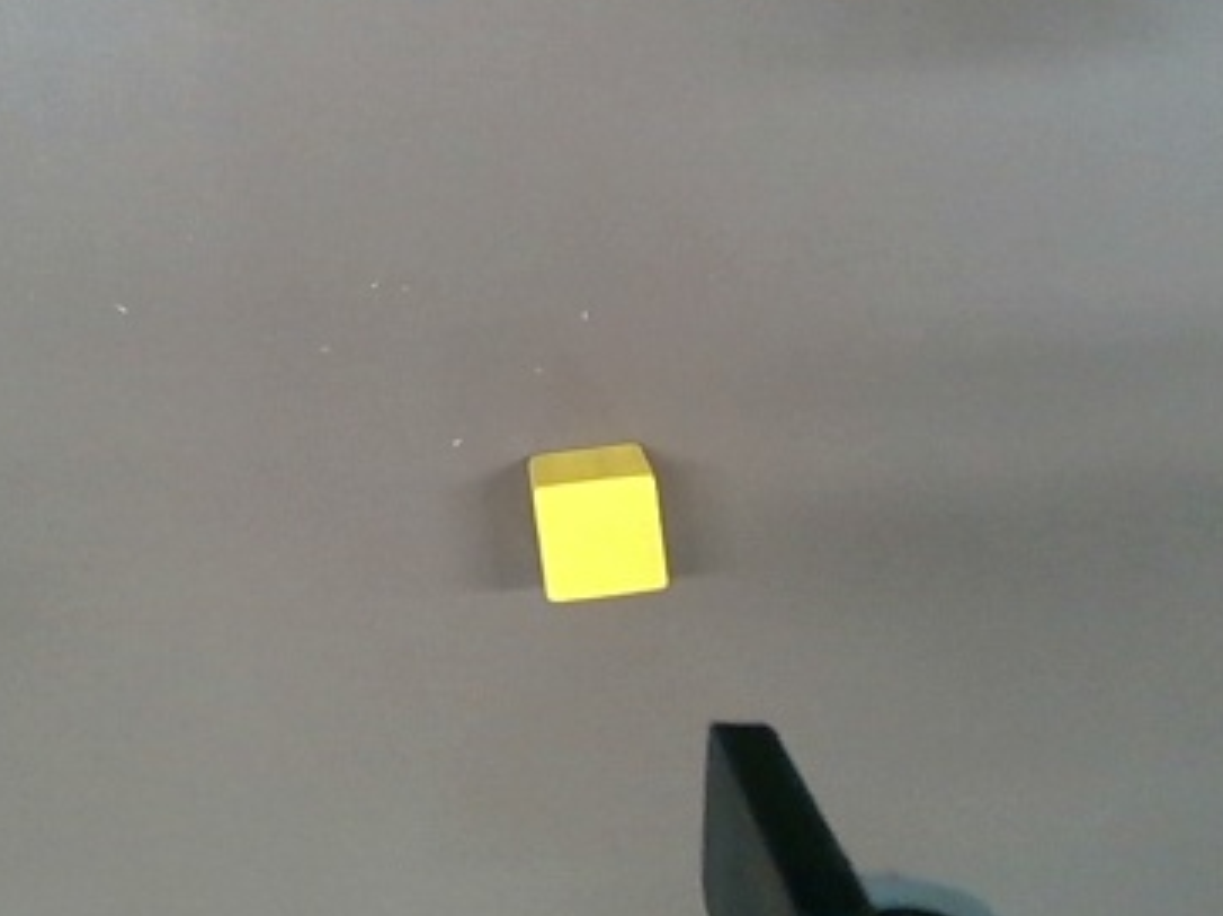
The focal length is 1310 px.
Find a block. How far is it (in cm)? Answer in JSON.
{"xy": [596, 522], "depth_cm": 52.4}
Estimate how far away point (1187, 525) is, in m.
0.565
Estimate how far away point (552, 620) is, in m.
0.583
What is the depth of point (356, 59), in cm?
55.0
